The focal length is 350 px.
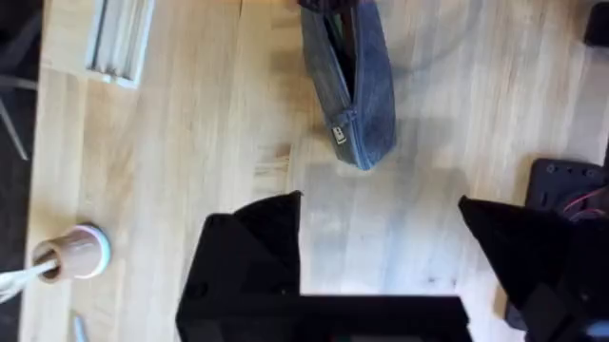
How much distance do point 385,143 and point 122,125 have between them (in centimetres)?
37.7

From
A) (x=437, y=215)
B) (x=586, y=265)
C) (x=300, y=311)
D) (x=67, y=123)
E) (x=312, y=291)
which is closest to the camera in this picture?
(x=300, y=311)

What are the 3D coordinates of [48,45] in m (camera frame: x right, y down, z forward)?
(-0.345, -0.176, 0.471)

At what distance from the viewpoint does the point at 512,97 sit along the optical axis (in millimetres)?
401

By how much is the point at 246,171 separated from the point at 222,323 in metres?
0.365

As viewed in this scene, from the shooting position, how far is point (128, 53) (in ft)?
1.603

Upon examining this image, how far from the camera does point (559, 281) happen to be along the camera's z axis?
13.4 centimetres

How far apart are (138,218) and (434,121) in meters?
0.433

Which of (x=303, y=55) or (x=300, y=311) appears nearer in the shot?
(x=300, y=311)

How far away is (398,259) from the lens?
17.36 inches

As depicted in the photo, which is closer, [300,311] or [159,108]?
[300,311]

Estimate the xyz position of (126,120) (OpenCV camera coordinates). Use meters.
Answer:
(-0.255, -0.079, 0.504)

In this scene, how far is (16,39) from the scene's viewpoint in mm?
1318

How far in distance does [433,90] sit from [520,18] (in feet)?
0.392

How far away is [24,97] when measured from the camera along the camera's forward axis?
4.661 ft

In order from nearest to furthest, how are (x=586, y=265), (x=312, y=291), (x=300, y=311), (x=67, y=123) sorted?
(x=300, y=311) < (x=586, y=265) < (x=312, y=291) < (x=67, y=123)

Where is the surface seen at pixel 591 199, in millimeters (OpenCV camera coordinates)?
(323, 27, 387)

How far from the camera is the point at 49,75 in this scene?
0.523 metres

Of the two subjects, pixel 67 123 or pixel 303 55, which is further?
pixel 67 123

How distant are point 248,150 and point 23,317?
492mm

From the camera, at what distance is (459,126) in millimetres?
414

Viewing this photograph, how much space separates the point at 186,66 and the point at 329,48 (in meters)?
0.224

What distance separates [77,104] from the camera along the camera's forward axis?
52.1cm
